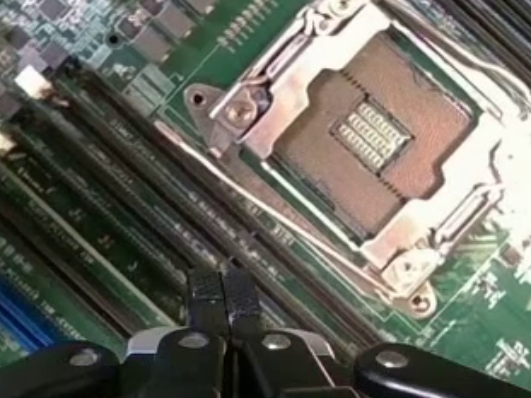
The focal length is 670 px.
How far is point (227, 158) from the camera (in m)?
0.208
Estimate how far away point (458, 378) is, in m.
0.097
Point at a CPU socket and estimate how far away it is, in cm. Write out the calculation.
Location: (376, 128)
Edges: (271, 44), (470, 227)
Size in pixels = √((470 − 271)² + (227 − 44)²) = 270 px
Physical size ≈ 8.1 cm
Distance from the camera = focal length × physical size / size in pixels = 670 × 8.1 / 270 = 20.1 cm
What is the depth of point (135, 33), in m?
0.211
